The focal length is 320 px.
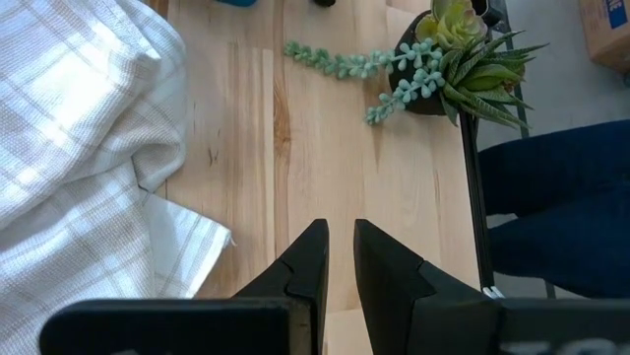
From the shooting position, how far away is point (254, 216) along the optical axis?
0.850 ft

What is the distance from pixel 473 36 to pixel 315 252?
286 mm

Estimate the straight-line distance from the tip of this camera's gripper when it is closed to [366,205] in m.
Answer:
0.201

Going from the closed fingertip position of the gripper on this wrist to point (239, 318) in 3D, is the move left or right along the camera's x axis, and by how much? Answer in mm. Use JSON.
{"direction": "left", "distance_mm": 19}

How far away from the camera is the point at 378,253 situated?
7.9cm

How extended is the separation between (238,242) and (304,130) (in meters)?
0.113

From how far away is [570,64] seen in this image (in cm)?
222.6

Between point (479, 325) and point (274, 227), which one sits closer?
point (479, 325)

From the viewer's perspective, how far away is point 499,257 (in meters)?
0.663

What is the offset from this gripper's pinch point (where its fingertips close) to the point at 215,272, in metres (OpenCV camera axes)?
(-0.085, 0.049, 0.125)

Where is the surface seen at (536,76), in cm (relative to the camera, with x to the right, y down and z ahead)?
(142.5, -67.3, 204.4)

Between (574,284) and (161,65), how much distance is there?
695 millimetres

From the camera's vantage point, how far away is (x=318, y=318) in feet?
0.230

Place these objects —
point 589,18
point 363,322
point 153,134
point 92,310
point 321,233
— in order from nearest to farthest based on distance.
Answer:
point 92,310
point 321,233
point 153,134
point 363,322
point 589,18

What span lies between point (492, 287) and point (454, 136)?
0.565 feet

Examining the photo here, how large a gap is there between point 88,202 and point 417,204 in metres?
0.283

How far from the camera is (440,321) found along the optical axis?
5.1 cm

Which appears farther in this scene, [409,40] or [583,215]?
[583,215]

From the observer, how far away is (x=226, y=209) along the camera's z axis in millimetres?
249

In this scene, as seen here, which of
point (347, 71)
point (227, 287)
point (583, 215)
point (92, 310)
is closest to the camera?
point (92, 310)

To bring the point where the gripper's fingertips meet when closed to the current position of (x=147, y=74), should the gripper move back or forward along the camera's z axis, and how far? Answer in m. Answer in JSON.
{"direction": "forward", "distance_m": 0.079}

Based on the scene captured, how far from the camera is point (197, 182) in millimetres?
241

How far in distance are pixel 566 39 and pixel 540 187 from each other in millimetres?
2353

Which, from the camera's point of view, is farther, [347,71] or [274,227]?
[347,71]

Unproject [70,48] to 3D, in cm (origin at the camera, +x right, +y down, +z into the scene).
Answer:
(-15.5, -8.3, 19.8)

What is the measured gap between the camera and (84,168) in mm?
191

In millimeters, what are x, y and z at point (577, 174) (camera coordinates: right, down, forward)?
(473, -12, 573)
